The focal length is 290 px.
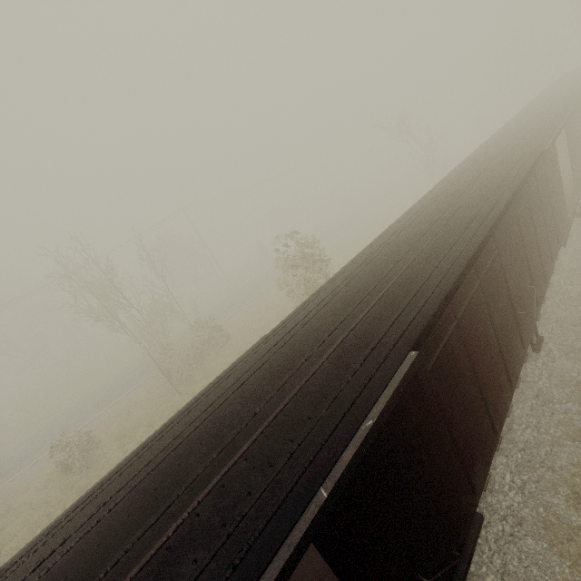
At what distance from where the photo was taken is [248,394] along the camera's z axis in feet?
14.3

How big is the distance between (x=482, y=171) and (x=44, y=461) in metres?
28.5

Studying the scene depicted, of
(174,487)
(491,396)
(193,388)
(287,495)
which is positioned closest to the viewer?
(287,495)

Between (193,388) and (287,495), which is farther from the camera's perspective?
(193,388)

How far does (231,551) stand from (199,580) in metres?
0.32

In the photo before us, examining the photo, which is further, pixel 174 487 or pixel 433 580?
pixel 433 580

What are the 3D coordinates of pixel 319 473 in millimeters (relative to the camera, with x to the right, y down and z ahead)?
(290, 1855, 2945)

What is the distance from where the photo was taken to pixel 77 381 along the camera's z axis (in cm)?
3189

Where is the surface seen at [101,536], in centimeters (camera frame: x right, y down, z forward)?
(-210, 274, 323)

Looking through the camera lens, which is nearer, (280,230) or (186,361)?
(186,361)

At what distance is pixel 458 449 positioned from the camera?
4.73m

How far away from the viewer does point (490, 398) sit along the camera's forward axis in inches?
228

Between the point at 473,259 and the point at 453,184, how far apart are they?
18.9ft

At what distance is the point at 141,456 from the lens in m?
4.51

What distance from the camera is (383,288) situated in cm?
553

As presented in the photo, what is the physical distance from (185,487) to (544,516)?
6.86 meters

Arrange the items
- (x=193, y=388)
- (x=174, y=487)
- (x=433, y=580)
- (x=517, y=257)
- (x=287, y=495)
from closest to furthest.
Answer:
(x=287, y=495), (x=174, y=487), (x=433, y=580), (x=517, y=257), (x=193, y=388)

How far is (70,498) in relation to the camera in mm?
13555

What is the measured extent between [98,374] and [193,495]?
34.8 m
